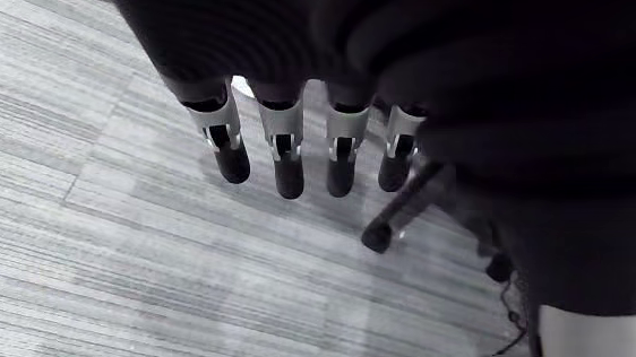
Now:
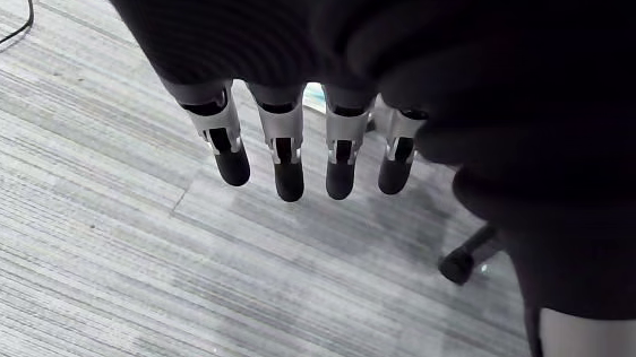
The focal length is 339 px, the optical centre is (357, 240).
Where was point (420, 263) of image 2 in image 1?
[341, 236]
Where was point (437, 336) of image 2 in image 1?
[363, 303]
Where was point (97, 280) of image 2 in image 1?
out of view
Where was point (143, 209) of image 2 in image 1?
[26, 202]
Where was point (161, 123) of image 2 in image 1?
[38, 101]
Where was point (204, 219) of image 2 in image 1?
[103, 209]
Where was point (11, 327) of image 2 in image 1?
out of view
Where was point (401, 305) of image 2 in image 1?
[326, 278]
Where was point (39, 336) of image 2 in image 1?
out of view
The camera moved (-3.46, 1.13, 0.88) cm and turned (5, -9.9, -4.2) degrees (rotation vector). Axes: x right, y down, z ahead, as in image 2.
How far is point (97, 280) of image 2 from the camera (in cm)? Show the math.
In image 1: out of view, so can't triangulate
Estimated depth ~ 54.3 cm
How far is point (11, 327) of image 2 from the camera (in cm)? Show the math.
In image 1: out of view, so can't triangulate
Estimated depth ~ 49.3 cm
